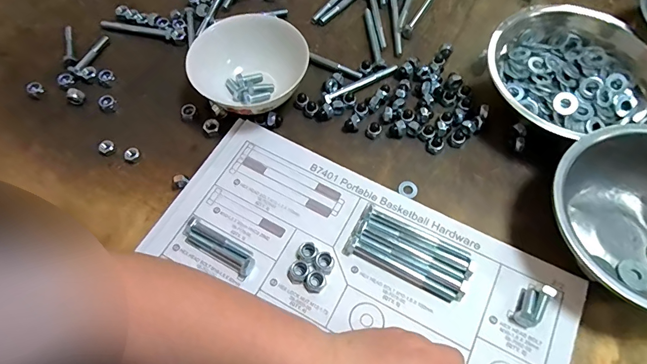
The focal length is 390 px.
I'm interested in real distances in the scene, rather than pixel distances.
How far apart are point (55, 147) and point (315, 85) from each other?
0.31 meters

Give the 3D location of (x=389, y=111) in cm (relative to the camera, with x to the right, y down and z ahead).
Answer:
(7.6, -8.2, 45.1)

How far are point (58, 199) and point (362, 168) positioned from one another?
0.33 metres

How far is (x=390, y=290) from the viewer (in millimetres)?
361

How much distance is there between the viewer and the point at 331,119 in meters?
0.46

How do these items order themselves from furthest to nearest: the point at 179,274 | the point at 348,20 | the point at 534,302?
the point at 348,20
the point at 534,302
the point at 179,274

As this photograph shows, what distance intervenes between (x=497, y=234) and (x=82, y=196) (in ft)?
1.44

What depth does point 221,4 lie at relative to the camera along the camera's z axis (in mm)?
547

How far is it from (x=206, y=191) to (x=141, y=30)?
27.6cm

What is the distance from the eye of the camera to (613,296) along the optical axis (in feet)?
1.17

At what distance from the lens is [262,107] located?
16.48 inches

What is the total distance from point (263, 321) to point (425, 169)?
0.25 meters

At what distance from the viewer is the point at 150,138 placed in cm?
44.8

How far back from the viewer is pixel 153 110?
0.47m

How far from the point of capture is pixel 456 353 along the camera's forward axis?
29.8 cm

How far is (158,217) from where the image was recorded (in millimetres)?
397

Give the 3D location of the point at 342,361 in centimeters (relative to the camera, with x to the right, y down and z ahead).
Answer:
(1.3, 12.2, 26.5)

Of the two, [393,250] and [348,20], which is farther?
[348,20]

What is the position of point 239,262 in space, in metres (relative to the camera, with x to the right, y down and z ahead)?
(-0.079, 0.076, 0.367)

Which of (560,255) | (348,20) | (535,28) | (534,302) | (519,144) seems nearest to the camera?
(534,302)

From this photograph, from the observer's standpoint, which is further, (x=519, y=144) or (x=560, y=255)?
(x=519, y=144)

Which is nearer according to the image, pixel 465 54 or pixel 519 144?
pixel 519 144

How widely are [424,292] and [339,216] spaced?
4.26 inches
